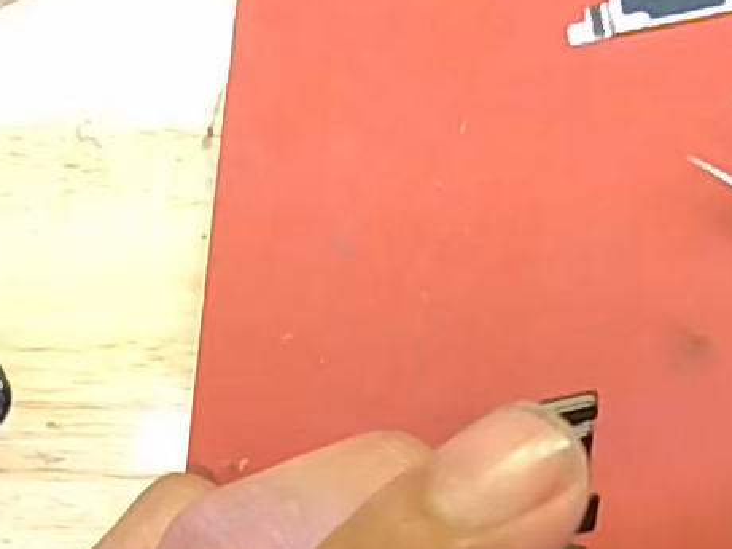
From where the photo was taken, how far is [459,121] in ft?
0.61

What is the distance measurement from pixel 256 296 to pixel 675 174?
7.8 cm

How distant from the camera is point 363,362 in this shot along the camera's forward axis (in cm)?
17.8

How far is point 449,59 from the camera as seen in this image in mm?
189

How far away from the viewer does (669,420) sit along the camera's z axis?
179 millimetres

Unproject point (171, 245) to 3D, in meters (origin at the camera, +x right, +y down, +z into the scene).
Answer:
(-0.039, -0.006, 0.188)

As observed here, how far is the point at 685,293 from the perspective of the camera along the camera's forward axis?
0.18 m

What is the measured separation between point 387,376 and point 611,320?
0.04 meters

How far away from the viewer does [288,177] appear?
18.4 centimetres

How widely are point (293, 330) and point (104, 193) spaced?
4.9 centimetres

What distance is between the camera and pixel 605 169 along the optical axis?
0.609 feet

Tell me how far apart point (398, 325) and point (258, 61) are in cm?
5.7

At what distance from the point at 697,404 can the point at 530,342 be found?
31 millimetres

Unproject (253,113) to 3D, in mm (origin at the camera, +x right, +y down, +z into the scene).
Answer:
(-22, -30, 186)

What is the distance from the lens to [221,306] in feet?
0.59

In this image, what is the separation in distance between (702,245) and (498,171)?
1.49 inches

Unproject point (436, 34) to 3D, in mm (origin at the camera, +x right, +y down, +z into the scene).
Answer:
(12, -44, 190)

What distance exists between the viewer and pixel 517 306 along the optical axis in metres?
0.18
